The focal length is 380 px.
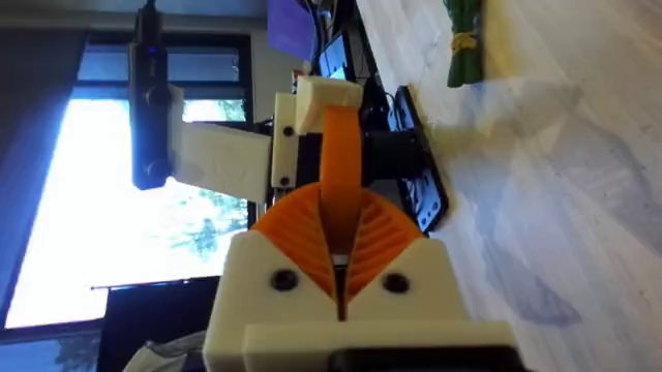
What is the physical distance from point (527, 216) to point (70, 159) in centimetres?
311.9

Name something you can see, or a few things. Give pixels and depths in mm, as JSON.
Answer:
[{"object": "dark-green vegetable", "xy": [467, 41], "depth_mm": 346}]

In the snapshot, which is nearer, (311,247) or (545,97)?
(311,247)

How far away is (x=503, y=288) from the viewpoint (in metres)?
0.333

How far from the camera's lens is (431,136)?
0.460 meters

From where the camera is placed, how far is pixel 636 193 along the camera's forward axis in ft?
0.692

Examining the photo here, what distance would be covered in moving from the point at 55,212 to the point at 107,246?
1.338 ft

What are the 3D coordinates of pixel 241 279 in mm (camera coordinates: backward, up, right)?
(-128, -34, -32)

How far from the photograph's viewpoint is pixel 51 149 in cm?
260.3

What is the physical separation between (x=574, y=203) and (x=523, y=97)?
92 millimetres

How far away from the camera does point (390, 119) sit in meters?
0.574

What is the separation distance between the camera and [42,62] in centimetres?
288.9

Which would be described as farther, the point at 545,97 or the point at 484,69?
the point at 484,69

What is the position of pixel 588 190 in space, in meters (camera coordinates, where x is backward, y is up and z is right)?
(-0.242, -0.007, 0.162)

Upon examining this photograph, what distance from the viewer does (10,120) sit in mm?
2623

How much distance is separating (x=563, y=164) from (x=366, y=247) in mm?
182

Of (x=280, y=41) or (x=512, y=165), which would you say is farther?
(x=280, y=41)

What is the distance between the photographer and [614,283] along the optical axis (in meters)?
0.226
